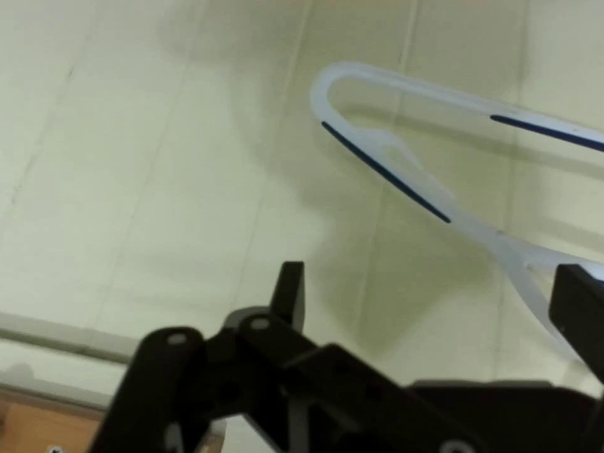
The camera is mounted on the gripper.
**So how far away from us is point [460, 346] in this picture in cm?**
28.2

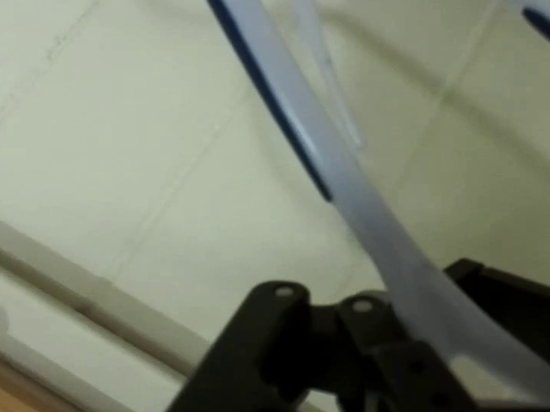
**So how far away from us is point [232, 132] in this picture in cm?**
26.3

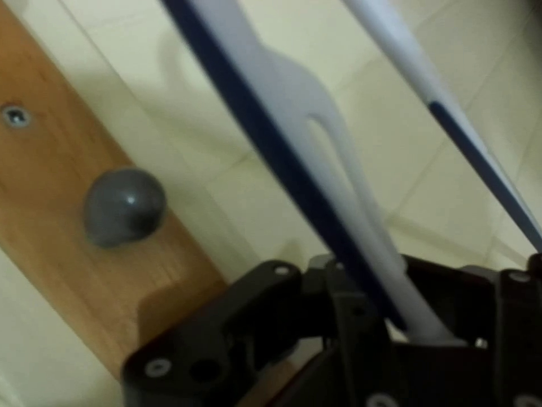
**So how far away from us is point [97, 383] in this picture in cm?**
12.3

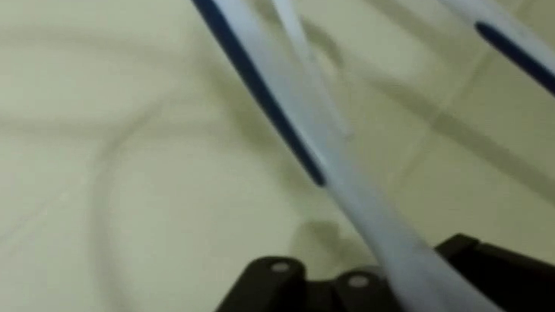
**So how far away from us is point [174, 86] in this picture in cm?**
22.3

